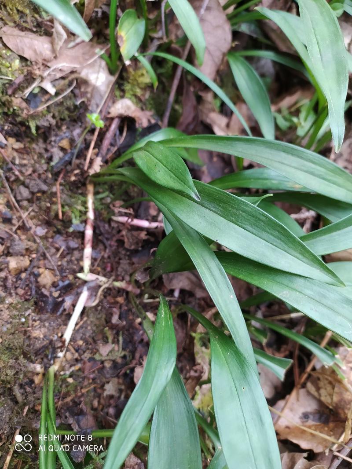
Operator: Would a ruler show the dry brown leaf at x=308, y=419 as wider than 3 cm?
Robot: yes
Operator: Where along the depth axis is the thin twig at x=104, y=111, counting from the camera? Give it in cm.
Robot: Approximately 35 cm.
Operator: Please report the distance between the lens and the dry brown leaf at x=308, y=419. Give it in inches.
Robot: It's roughly 14 in from the lens.
